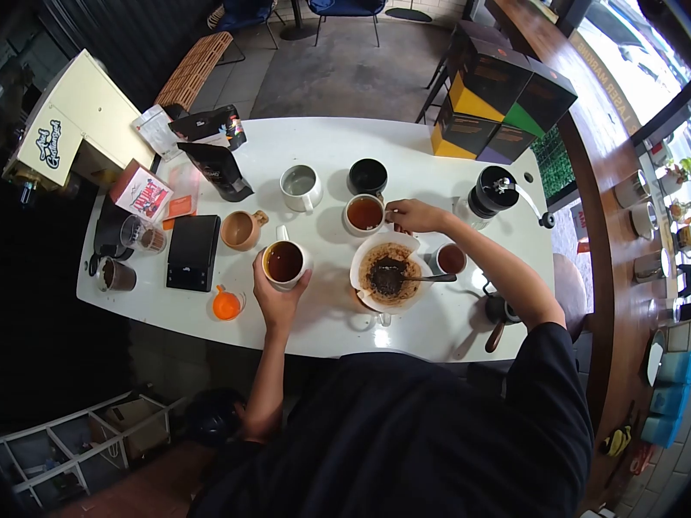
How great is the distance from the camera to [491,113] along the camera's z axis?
43.1cm

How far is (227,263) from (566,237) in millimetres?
2305

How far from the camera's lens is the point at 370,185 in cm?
55.7

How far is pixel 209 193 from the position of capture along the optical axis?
0.612 meters

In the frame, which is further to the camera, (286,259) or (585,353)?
(585,353)

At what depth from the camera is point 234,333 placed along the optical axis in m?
0.536

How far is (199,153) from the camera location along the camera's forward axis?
44.3 centimetres

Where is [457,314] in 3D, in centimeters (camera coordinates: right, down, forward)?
(24.3, 12.1, 53.1)

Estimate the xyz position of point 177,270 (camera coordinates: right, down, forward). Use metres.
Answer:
(-0.404, 0.027, 0.548)

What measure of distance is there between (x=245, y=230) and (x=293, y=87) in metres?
1.895

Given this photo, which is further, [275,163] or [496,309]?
[275,163]

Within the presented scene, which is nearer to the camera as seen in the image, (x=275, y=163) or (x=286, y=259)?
(x=286, y=259)

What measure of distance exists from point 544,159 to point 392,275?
138.1 cm

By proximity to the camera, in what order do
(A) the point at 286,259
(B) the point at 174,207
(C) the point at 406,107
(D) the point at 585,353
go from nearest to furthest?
(A) the point at 286,259 → (B) the point at 174,207 → (D) the point at 585,353 → (C) the point at 406,107

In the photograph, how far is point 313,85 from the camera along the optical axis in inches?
73.26

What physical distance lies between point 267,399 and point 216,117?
63.2 cm

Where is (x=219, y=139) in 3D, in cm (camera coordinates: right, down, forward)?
(-32.2, -30.6, 57.5)

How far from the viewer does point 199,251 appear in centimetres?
55.2

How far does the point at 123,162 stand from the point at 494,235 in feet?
3.221

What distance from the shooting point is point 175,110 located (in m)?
1.784

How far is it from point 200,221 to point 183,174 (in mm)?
192

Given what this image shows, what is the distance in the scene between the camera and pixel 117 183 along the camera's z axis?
478 mm

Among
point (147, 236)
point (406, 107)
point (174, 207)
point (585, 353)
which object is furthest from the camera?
point (406, 107)
